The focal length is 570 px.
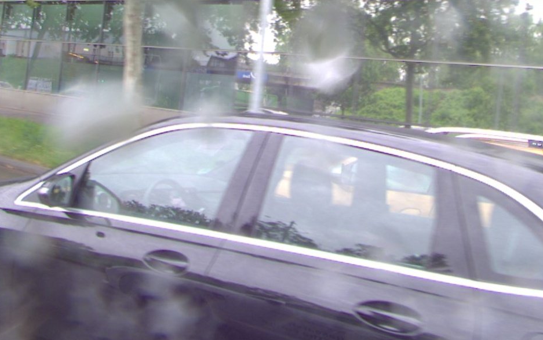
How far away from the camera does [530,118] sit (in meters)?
16.3

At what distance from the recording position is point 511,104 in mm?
16570

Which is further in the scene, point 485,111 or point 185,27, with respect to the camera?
point 185,27

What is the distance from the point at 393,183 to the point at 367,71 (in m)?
17.4

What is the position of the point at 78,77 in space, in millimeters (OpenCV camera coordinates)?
(-13992, -6495, 41271)

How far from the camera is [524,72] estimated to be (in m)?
16.3

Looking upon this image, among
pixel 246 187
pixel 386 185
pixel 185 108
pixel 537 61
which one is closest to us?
pixel 386 185

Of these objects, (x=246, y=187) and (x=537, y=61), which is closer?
(x=246, y=187)

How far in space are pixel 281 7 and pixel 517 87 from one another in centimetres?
820

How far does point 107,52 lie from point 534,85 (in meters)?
17.9

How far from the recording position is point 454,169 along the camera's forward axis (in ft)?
6.67

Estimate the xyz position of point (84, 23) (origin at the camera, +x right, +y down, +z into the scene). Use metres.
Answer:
(-12.33, -9.32, 37.27)

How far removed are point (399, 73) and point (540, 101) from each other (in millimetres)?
4306

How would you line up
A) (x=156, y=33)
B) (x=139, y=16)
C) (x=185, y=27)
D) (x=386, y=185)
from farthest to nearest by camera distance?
(x=156, y=33), (x=185, y=27), (x=139, y=16), (x=386, y=185)

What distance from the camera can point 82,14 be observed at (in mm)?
36076

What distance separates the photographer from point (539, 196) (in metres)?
1.79

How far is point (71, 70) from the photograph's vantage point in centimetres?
4107

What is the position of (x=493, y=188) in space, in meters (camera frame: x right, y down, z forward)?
(0.73, 0.06, 1.89)

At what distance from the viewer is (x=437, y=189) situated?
1976 mm

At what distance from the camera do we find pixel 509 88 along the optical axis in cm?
1658

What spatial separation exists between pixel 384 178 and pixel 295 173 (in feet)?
1.11

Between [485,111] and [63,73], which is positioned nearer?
[485,111]

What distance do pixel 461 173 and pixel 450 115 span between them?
16665 mm
